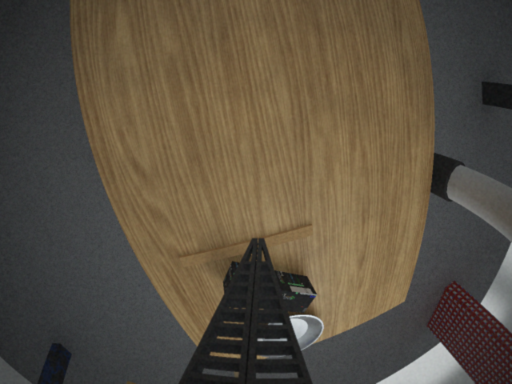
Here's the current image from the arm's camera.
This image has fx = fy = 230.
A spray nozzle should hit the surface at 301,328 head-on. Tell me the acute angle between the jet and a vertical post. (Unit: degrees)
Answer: 0 deg
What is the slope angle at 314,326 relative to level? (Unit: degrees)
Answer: 25 deg
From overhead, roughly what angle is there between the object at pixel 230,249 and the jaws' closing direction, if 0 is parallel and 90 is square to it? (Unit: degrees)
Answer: 9 deg
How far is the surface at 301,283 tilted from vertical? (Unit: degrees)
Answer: 0 deg
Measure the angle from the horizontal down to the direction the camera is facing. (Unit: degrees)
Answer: 67 deg
